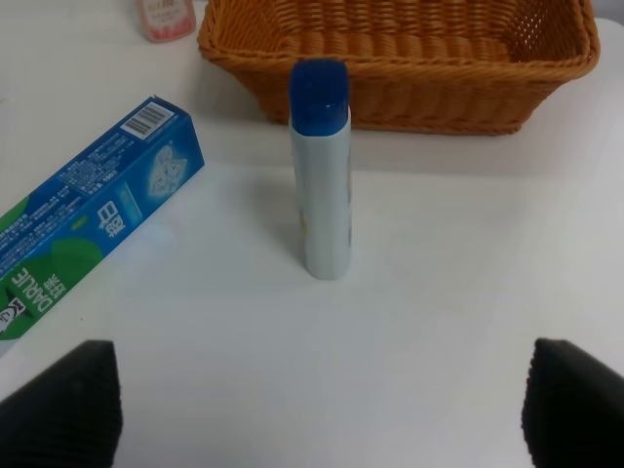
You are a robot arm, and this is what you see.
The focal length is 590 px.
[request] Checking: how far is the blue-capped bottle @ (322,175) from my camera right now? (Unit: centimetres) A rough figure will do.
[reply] 33
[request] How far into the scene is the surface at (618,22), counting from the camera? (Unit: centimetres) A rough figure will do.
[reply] 60
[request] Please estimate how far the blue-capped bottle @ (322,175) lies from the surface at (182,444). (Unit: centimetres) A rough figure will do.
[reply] 18
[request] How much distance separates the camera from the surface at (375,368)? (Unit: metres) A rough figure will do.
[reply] 0.37
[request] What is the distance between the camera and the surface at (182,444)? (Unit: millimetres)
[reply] 344
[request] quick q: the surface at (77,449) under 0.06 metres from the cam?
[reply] No.
